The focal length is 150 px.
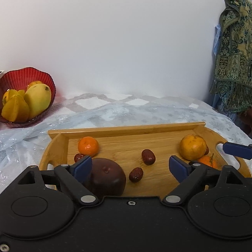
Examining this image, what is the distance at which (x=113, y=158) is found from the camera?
0.832ft

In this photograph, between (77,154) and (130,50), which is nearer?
(77,154)

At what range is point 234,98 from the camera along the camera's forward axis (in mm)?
559

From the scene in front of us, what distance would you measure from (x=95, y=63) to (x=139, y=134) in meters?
0.331

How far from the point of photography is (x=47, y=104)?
0.340 meters

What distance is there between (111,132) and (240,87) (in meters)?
0.702

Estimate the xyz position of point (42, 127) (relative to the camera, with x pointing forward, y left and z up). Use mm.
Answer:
(283, 184, -4)

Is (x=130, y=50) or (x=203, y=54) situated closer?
(x=130, y=50)

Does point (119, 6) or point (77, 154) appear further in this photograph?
point (119, 6)

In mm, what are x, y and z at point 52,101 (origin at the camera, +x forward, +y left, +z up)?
(368, 208, 66)

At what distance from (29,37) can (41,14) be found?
0.092 m

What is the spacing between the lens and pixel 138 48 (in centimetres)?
48.7

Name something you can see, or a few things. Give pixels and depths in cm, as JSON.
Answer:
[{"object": "small mandarin", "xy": [88, 145], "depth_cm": 23.4}, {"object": "red ribbed bowl", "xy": [22, 75], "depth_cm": 36.7}, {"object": "mango", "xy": [38, 99], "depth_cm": 31.2}, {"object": "starfruit", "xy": [16, 110], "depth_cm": 27.0}, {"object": "wooden tray", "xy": [124, 129], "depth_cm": 30.0}, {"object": "large yellow-orange citrus", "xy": [192, 146], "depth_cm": 23.5}]

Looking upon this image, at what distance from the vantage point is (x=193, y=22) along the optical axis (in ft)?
1.470

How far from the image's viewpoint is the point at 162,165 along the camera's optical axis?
0.811 feet

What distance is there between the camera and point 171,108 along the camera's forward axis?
46.9cm

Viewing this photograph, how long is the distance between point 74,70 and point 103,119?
25.4 centimetres

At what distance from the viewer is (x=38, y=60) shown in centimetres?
41.4
